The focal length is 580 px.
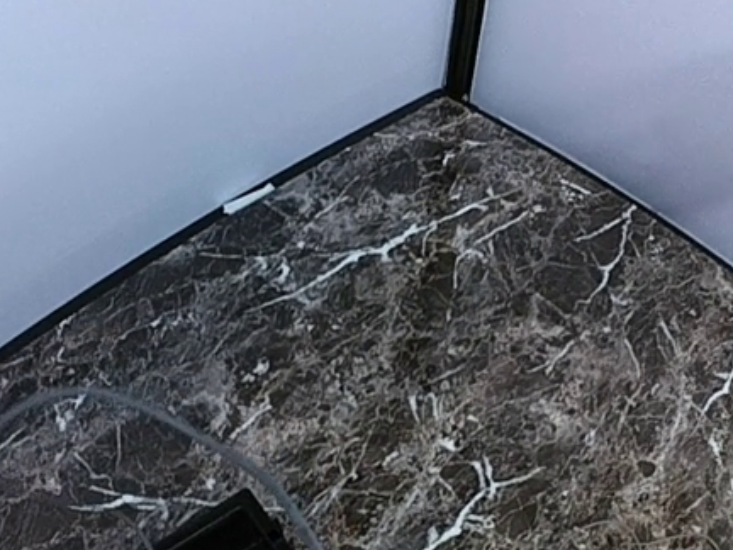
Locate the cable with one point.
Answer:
(240, 460)

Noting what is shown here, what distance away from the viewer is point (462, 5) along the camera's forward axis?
723 millimetres

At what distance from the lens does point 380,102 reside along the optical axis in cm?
73.5

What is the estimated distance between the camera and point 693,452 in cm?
43.0

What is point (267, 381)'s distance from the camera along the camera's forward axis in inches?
18.33

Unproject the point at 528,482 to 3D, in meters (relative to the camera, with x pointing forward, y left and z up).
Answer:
(0.413, -0.125, -0.157)

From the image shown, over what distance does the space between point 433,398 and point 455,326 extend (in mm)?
77

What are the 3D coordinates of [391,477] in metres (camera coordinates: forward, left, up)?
(0.414, -0.019, -0.150)

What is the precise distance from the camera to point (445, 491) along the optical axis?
40.8 centimetres

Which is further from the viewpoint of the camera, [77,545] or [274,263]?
[274,263]

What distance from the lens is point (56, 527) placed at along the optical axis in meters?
0.367

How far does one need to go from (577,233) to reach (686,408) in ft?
0.724

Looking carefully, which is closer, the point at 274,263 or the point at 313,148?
the point at 274,263

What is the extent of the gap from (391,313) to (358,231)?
106 millimetres

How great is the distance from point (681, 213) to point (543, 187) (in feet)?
0.654

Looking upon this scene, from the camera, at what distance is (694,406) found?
45.9 cm

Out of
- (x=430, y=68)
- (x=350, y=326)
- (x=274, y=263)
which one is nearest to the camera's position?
(x=350, y=326)

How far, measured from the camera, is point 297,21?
1.826ft
